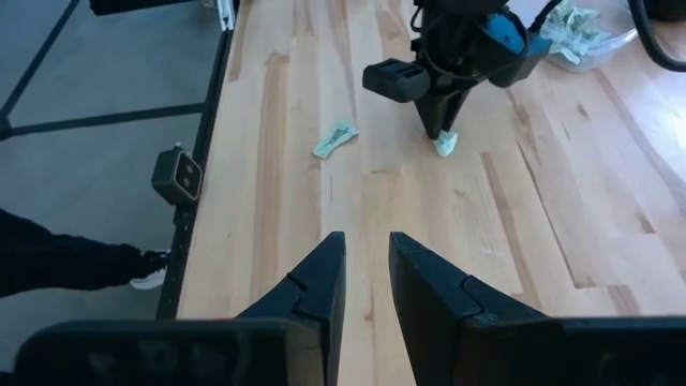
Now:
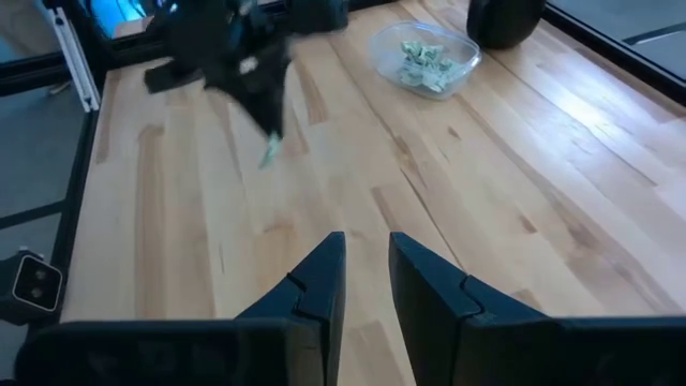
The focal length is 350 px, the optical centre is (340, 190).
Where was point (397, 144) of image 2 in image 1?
[516, 112]
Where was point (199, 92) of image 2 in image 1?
[325, 27]
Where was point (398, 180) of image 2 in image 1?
[511, 149]
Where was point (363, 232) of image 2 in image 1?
[467, 193]
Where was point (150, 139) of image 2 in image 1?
[276, 66]
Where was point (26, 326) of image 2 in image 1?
[174, 207]
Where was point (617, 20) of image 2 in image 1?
out of view
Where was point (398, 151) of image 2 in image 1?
[516, 120]
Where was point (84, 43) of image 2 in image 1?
out of view
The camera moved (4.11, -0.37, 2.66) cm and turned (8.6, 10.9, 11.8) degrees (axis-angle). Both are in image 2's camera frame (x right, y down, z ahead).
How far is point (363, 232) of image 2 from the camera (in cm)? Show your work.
In image 1: (467, 193)
Lens distortion: small
Corrected for the turn = (467, 193) rotated by (-8.6, -10.9, -11.8) degrees = (400, 226)
Disparity in x = 400 - 363 = 37 px
Pixels from centre = 400 - 340 = 60 px
Depth = (focal length × move right - pixels from centre × move ahead) / disparity = (350 × 4.11 - 60 × 2.66) / 37 = (1438.5 - 159.6) / 37 = 1278.9 / 37 = 34.6 cm
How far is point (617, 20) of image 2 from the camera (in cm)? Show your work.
In image 1: out of view, so can't triangulate
Estimated depth ≈ 222.2 cm
